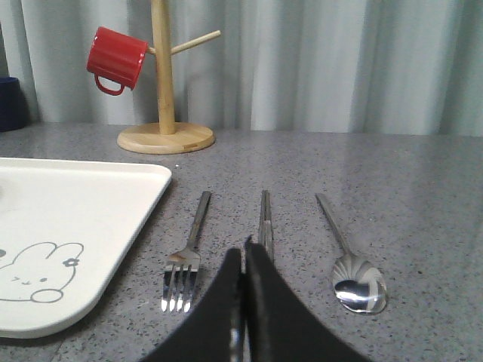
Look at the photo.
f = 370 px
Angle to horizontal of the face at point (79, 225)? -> 0°
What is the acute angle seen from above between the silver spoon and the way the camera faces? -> 1°
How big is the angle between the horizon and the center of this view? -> 23°
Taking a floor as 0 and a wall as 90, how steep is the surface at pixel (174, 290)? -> 35°
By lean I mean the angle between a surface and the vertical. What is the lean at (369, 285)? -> 81°
